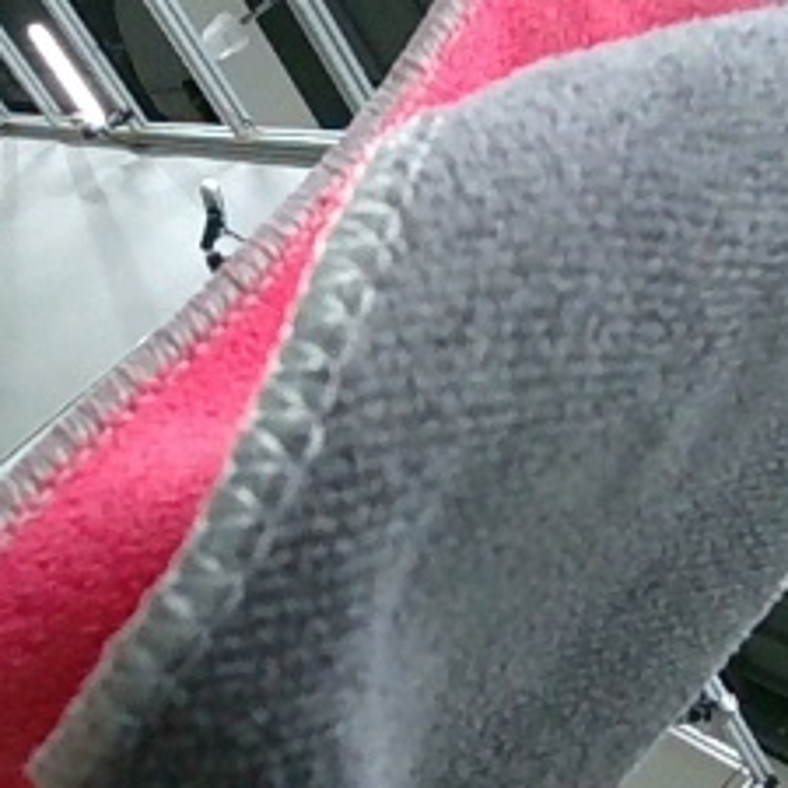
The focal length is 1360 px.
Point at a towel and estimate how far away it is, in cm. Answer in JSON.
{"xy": [401, 544], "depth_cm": 12.1}
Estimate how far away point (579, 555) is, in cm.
14.8
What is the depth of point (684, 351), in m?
0.144
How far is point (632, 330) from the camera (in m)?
0.135
